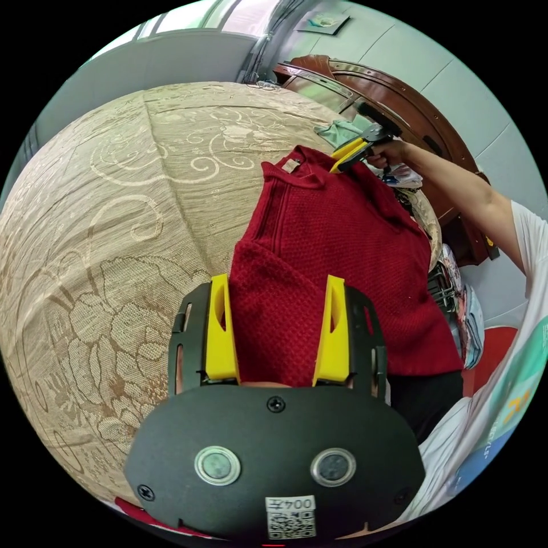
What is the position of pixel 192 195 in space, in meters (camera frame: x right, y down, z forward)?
(-0.119, -0.119, 0.193)

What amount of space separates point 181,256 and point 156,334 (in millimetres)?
88

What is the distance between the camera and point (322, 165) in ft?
0.95

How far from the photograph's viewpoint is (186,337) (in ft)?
0.24

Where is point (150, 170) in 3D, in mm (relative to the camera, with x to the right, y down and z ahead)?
(-210, -181, 183)

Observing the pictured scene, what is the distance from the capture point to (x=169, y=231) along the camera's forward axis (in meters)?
0.17

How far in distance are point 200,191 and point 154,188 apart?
0.244 ft

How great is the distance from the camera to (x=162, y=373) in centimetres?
11.7

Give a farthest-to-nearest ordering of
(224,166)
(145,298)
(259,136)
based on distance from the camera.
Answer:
(259,136)
(224,166)
(145,298)

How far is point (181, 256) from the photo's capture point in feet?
0.53

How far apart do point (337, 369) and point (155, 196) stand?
277 mm

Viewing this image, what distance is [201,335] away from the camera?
0.07m

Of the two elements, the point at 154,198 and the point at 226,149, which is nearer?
the point at 154,198

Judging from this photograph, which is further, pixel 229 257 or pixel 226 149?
pixel 226 149

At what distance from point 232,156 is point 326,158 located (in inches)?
8.02

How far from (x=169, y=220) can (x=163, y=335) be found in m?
0.14

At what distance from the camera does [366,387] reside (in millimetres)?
55

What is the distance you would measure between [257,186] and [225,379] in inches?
10.57

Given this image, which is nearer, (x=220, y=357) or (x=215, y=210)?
(x=220, y=357)

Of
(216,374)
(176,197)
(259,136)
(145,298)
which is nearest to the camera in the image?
(216,374)

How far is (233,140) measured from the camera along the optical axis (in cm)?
28.0

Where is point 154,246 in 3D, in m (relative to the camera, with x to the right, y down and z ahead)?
(-0.141, -0.038, 0.154)

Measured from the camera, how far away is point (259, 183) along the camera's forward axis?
0.811 ft
